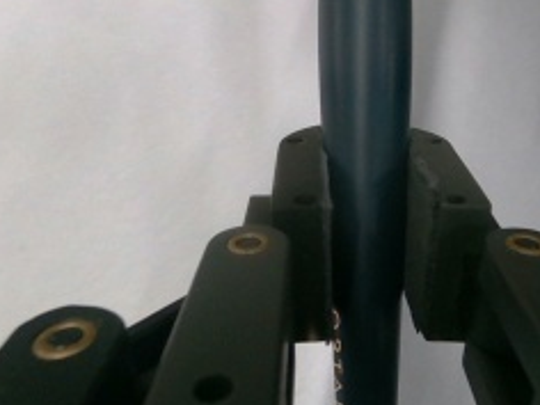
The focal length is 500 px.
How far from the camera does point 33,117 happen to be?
182mm

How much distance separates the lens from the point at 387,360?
10.1 centimetres

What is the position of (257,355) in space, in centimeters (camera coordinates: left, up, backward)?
(0.1, -1.8, -5.8)

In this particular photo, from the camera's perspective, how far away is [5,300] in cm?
16.4

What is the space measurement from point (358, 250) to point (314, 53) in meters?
0.103

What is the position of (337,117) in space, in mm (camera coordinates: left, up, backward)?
(-13, 16, -94)

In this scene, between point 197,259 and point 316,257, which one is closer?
point 316,257

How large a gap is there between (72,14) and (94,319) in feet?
0.520

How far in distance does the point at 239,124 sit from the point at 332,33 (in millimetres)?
85

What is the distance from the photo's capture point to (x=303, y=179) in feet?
0.304

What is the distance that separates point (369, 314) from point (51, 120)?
5.34 inches

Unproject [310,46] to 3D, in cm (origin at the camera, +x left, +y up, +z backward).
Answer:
(-1.5, 5.5, -17.8)

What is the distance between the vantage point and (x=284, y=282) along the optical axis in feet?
0.230

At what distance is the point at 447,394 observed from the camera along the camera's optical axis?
0.456 ft

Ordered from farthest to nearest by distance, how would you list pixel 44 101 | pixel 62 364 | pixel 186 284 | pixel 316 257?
pixel 44 101 → pixel 186 284 → pixel 316 257 → pixel 62 364

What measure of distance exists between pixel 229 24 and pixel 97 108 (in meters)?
0.055

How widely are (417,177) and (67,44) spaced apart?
15.0 cm

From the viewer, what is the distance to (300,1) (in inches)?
7.25

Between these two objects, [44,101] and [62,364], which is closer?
[62,364]

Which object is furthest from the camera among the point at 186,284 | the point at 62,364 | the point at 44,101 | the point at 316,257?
the point at 44,101

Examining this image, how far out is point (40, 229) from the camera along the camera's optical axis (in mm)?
170

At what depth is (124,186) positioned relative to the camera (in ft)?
0.561

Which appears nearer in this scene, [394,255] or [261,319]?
[261,319]
